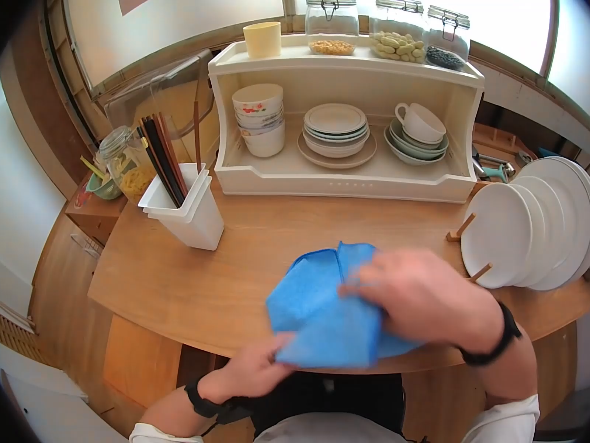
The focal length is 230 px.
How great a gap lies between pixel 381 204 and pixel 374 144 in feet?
0.538

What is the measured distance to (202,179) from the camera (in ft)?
1.095

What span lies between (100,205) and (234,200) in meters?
0.732

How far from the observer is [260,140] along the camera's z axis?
49.8 cm

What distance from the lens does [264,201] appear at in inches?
19.04

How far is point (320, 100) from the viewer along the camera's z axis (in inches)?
23.11

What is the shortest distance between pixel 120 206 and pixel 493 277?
1.124 metres

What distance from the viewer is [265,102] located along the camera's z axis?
1.373ft

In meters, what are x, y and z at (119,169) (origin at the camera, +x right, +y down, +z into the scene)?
(-0.577, -0.165, 0.566)

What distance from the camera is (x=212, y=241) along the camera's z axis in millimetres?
403

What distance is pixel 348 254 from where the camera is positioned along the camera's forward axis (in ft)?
1.247

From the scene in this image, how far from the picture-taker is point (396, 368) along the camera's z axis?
0.276 m

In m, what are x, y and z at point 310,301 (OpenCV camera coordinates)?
(0.022, 0.117, 0.322)

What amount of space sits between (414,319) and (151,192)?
39.8 centimetres

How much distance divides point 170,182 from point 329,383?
0.649 meters

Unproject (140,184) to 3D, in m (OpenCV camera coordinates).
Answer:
(-0.384, -0.091, 0.466)

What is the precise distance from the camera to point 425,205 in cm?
44.0
